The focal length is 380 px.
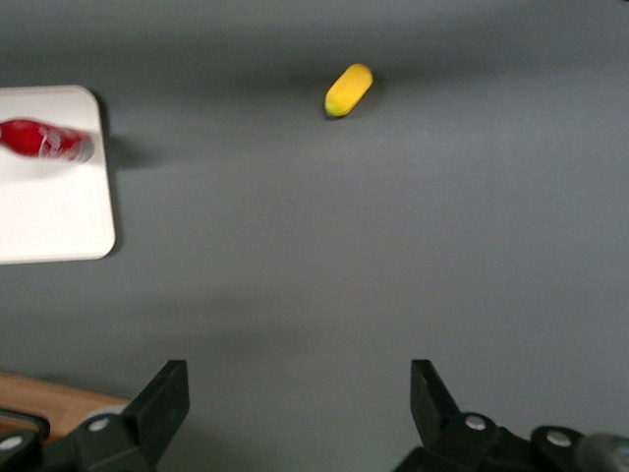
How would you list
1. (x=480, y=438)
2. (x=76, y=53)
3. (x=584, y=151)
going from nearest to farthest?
(x=480, y=438) → (x=76, y=53) → (x=584, y=151)

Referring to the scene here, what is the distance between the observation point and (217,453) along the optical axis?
0.680 metres

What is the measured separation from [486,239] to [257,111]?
0.431 m

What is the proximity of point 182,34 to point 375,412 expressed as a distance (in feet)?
2.317

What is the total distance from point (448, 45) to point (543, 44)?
0.152 m

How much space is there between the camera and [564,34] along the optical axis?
0.593 m

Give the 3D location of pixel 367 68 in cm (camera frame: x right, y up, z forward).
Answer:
(7.1, 24.8, 55.7)

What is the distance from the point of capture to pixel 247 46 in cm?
58.0

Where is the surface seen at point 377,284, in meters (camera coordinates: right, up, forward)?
(0.099, -0.082, 0.643)

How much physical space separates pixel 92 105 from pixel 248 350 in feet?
1.531

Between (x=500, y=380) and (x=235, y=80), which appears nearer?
(x=235, y=80)

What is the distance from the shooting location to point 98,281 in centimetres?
62.7

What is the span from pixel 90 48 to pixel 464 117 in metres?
0.592

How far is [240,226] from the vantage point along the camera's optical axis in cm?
62.1

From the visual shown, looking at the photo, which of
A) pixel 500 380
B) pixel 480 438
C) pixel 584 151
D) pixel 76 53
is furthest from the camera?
pixel 500 380

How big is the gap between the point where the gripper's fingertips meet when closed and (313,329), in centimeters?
50.7

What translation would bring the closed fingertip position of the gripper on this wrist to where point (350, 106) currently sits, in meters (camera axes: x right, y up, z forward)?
(0.056, 0.246, 0.407)

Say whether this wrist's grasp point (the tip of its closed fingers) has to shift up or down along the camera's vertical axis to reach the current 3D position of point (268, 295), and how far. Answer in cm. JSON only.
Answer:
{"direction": "down", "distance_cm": 4.6}

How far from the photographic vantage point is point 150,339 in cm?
64.5

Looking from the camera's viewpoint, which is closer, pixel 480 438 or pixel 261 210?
pixel 480 438

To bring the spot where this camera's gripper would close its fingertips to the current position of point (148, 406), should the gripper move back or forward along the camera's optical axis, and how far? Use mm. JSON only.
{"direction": "back", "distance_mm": 44}

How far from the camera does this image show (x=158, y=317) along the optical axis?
639 millimetres

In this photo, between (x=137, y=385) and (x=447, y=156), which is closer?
(x=447, y=156)

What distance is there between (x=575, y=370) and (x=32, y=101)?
3.342ft

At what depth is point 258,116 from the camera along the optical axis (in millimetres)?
596

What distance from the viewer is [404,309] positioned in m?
0.650

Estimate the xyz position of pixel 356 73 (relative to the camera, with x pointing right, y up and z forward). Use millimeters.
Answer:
(54, 237, 548)
